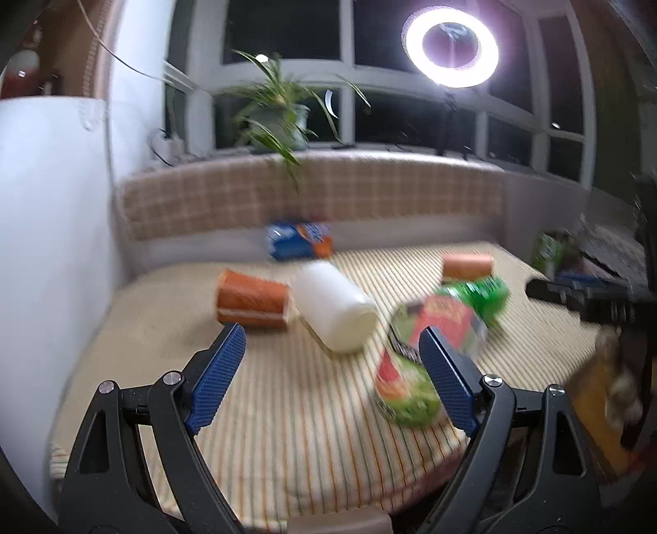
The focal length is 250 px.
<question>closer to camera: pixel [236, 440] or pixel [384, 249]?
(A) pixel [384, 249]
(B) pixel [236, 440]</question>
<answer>(B) pixel [236, 440]</answer>
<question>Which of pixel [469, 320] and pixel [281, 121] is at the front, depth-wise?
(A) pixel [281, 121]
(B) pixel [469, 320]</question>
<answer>(B) pixel [469, 320]</answer>
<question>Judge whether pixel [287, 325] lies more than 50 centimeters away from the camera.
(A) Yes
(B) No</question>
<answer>(B) No</answer>
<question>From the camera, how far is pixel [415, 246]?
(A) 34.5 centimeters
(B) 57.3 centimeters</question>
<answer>(B) 57.3 centimeters</answer>
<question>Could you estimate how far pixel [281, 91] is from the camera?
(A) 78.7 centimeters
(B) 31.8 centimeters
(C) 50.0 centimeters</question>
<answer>(C) 50.0 centimeters</answer>
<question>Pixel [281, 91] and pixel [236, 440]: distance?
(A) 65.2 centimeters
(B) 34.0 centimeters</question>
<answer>(A) 65.2 centimeters</answer>
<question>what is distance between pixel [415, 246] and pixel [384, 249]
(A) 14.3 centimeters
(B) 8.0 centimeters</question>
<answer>(B) 8.0 centimeters</answer>
